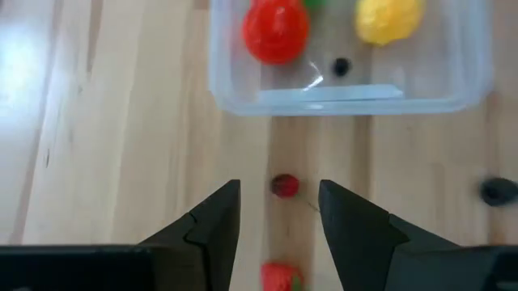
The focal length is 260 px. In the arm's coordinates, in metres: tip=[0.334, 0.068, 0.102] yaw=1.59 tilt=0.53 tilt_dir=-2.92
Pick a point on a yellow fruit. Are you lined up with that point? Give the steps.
Yellow fruit: pixel (387, 17)
Spot straight below the gripper: (290, 192)
Gap right in the image ≈ 0.080 m
Gap up in the image ≈ 0.132 m
Image right, in the arm's axes = (cos(yaw), sin(yaw)) = (cos(1.59), sin(1.59)) = (-0.019, 1.000)
Image up, in the arm's axes = (-sin(yaw), cos(yaw)) = (-1.000, -0.019)
Move = gap right * image right + gap up * image up = 0.080 * (-0.019, 1.000) + 0.132 * (-1.000, -0.019) = (-0.134, 0.077) m
New position = tip + move = (0.334, 0.068) + (-0.134, 0.077) = (0.200, 0.145) m
Distance to move = sqrt((-0.134)^2 + 0.077^2) = 0.155 m
Lined up (within 0.02 m)? 0.155 >= 0.02, so no
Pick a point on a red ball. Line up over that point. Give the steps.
Red ball: pixel (276, 24)
Spot straight below the gripper: (290, 192)
Gap right in the image ≈ -0.006 m
Gap up in the image ≈ 0.127 m
Image right, in the arm's axes = (cos(yaw), sin(yaw)) = (cos(1.59), sin(1.59)) = (-0.019, 1.000)
Image up, in the arm's axes = (-sin(yaw), cos(yaw)) = (-1.000, -0.019)
Move = gap right * image right + gap up * image up = -0.006 * (-0.019, 1.000) + 0.127 * (-1.000, -0.019) = (-0.127, -0.008) m
New position = tip + move = (0.334, 0.068) + (-0.127, -0.008) = (0.207, 0.060) m
Distance to move = sqrt((-0.127)^2 + (-0.008)^2) = 0.127 m
Lined up already (within 0.02 m)? 0.127 >= 0.02, so no
